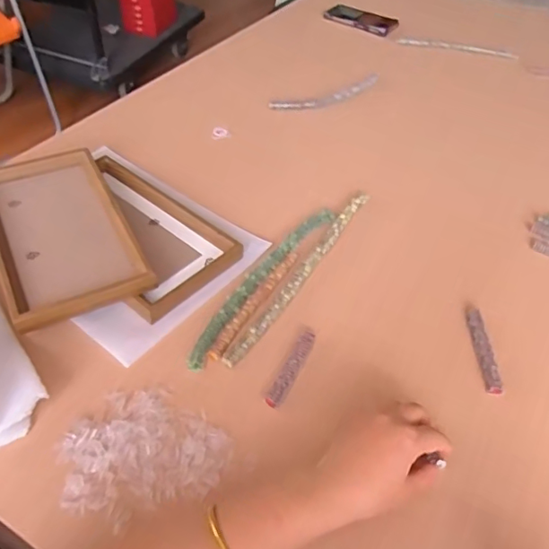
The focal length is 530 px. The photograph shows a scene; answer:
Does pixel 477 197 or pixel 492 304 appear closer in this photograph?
pixel 492 304

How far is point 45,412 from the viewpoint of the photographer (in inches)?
19.63

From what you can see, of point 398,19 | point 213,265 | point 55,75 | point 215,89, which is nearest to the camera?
point 213,265

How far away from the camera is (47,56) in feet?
6.03

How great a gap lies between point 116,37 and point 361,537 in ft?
7.10

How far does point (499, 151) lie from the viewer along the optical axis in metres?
0.83

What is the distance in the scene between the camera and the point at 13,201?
2.150 feet

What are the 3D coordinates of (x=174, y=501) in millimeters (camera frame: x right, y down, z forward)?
(-86, 194, 454)

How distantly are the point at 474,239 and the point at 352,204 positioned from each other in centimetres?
16.8

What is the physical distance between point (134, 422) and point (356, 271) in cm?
32.4

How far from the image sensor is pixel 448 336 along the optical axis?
58.9 centimetres

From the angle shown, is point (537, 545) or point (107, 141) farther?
point (107, 141)

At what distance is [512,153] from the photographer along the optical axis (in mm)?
834

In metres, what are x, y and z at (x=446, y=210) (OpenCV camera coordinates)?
(0.240, -0.090, 0.740)

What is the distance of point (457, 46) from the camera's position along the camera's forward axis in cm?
111.0

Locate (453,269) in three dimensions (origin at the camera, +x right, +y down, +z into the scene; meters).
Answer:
(0.227, -0.006, 0.671)

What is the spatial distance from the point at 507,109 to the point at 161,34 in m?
1.69

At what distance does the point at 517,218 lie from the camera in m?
0.74

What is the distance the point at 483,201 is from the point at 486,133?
0.572ft

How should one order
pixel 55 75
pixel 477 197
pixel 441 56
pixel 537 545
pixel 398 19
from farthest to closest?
pixel 55 75 → pixel 398 19 → pixel 441 56 → pixel 477 197 → pixel 537 545

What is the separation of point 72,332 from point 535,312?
1.724ft

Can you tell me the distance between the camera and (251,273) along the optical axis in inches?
24.73
